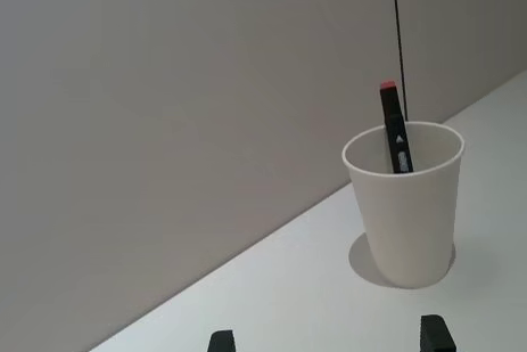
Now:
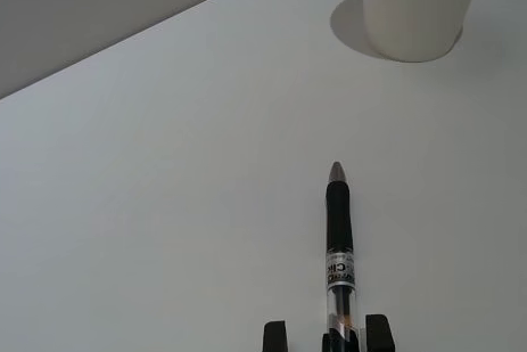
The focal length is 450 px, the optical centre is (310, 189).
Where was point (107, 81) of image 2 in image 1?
[178, 325]
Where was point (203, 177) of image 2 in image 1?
out of view
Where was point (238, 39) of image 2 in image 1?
[277, 279]
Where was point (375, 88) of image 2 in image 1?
[384, 315]
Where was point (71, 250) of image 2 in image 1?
out of view
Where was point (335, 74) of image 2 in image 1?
[352, 305]
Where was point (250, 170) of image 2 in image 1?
out of view
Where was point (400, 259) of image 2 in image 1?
out of view
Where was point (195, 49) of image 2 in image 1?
[244, 291]
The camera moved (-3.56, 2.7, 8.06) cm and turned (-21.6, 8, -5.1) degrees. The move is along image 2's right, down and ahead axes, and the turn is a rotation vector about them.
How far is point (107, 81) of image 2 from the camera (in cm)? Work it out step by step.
Match in image 1: (178, 325)
Lens distortion: small
With the camera's turn undone = (178, 325) rotated by (21.6, -8, 5.1) degrees = (108, 139)
Shift in y = 139 - 81 = 58 px
Pixels from centre = 139 - 189 = -50 px
Depth = (focal length * move down - pixels from centre * move ahead) / shift = (450 * 2.7 - (-50) * 8.06) / 58 = (1215 - (-403)) / 58 = 1618 / 58 = 27.9 cm
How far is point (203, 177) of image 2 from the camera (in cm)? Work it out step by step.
Match in image 1: out of view, so can't triangulate
Estimated depth ≈ 22.7 cm
